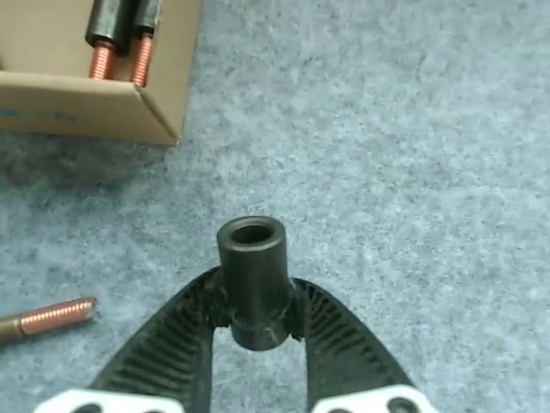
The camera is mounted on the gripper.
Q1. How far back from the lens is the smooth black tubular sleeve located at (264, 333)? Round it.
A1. 11 cm

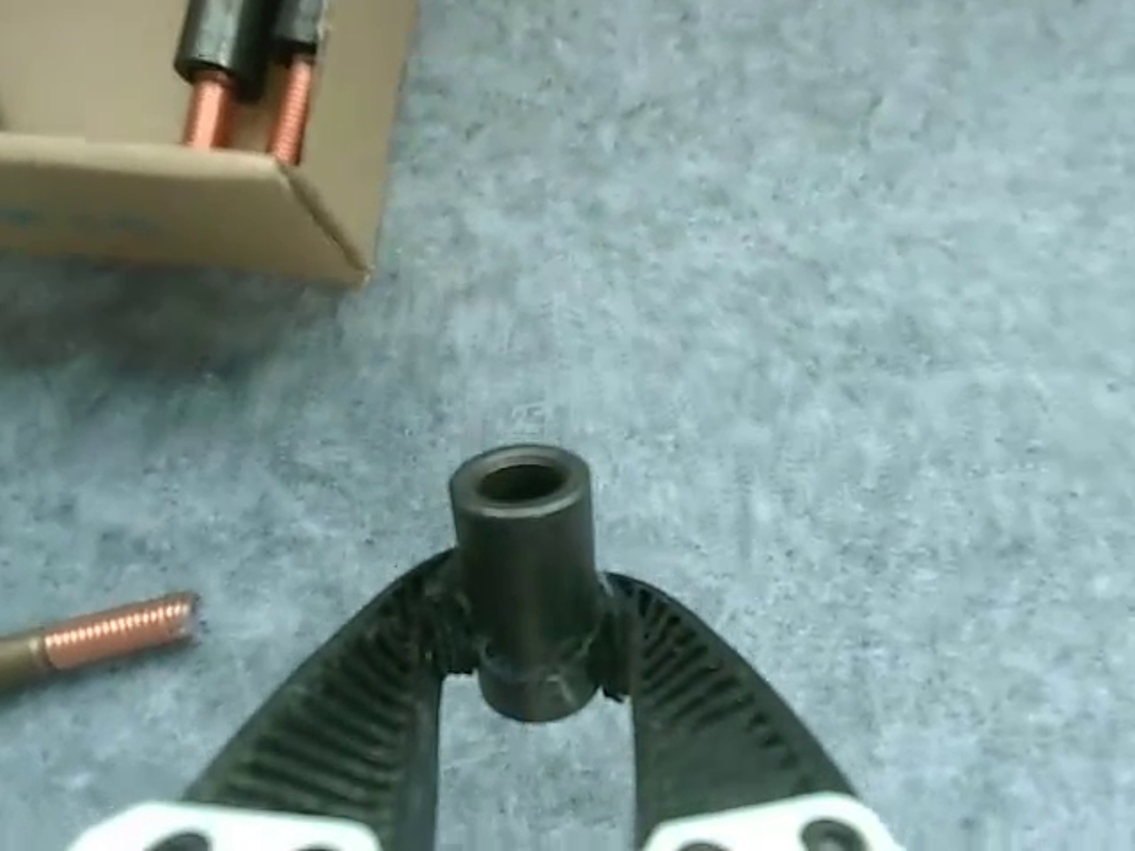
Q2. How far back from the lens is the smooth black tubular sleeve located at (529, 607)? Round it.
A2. 10 cm

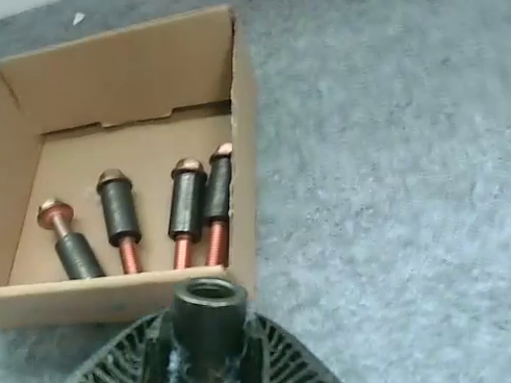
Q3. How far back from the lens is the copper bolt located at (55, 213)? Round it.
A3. 27 cm

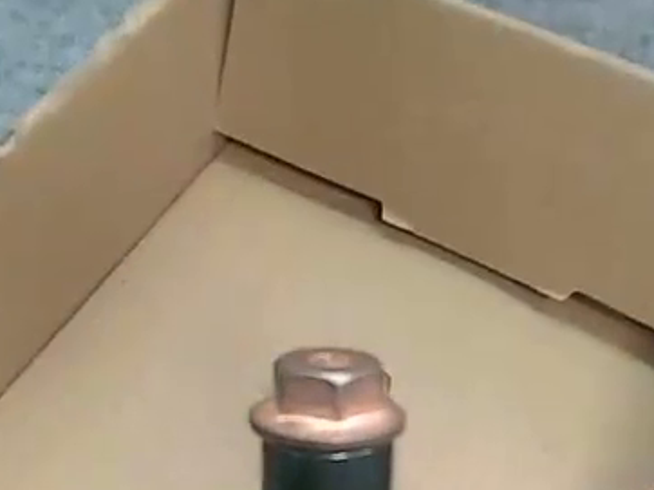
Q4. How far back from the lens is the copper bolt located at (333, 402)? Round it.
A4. 10 cm

